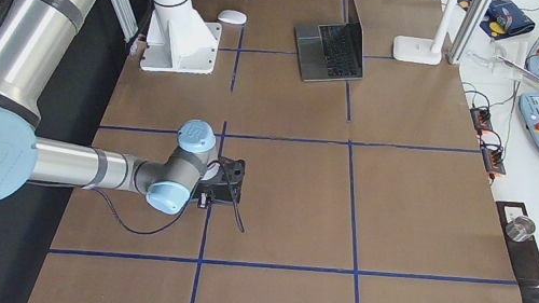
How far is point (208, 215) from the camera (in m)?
1.096
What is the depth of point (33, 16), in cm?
50.1
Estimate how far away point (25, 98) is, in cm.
48.7
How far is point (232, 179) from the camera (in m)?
0.954
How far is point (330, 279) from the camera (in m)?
0.995
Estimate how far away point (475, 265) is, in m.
1.015
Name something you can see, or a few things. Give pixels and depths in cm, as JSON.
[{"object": "grey laptop", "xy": [327, 52], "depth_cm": 146.6}, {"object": "orange black electronics board", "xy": [493, 155], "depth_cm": 128.6}, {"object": "metal cup", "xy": [522, 228], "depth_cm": 108.9}, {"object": "white computer mouse", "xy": [227, 16], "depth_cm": 156.7}, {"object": "blue space pattern pouch", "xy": [502, 16], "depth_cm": 172.5}, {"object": "white desk lamp", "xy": [416, 50], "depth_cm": 144.9}]
